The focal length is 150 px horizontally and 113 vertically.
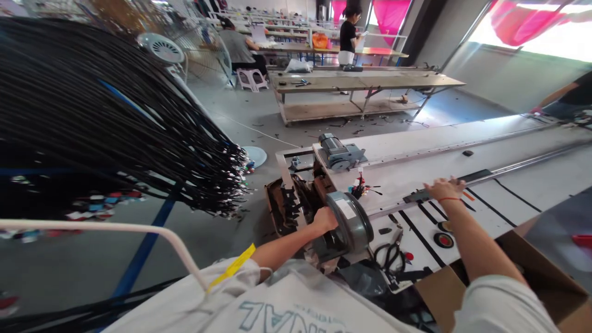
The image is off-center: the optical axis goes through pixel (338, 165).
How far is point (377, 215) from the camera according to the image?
0.57 meters

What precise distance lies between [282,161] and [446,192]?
0.69 meters

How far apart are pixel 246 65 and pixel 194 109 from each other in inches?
109.17

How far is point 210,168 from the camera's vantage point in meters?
0.93

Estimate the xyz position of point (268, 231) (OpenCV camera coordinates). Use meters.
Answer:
(-0.622, 0.787, 1.309)

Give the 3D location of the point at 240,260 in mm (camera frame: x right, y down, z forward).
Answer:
(-98, 127, 147)

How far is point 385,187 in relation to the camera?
658 millimetres

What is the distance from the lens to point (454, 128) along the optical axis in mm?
1102

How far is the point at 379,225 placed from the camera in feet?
1.79

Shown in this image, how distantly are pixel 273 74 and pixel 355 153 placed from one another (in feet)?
5.60

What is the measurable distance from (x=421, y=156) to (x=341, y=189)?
21.99 inches

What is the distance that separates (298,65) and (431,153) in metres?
1.84

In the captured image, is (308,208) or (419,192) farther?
(308,208)

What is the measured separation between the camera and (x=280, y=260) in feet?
1.06

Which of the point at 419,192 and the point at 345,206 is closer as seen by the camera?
the point at 345,206

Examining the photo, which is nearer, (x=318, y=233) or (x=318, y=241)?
(x=318, y=233)

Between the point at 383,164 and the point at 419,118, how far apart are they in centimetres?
261.1

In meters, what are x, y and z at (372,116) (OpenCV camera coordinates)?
(0.596, -1.118, 2.571)

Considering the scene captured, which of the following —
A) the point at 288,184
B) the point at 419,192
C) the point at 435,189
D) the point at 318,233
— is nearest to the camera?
the point at 318,233

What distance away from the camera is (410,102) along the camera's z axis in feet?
9.34

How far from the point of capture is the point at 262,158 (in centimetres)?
177.3

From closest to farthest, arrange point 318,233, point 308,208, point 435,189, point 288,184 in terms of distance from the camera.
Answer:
1. point 318,233
2. point 435,189
3. point 288,184
4. point 308,208

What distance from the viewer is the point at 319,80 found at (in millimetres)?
1607
